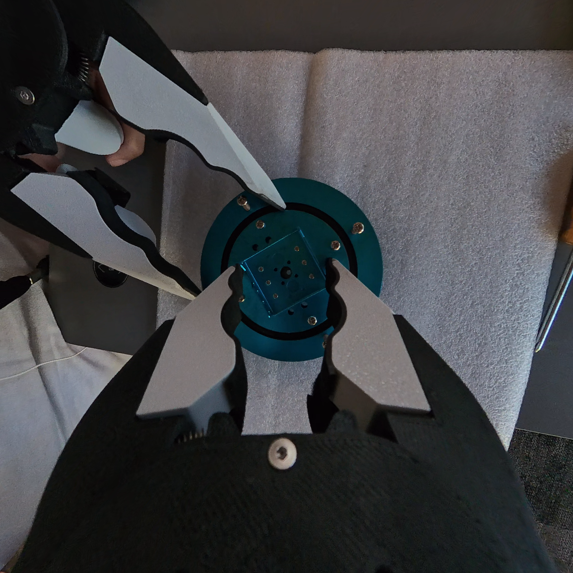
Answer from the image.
How much distance separates the camera from the point at 177,189? No need to be exact. -> 19 centimeters
From the camera, how far is the point at 23,118? No need to be exact. -> 10 centimeters
I'd like to know which is nearer the camera: the point at 271,545 or the point at 293,7. -> the point at 271,545
How far back from the lens is the point at 388,411? No need to be exact. -> 6 centimeters
What is the distance between the camera and the point at 244,353? No need to be exact. -> 19 centimeters
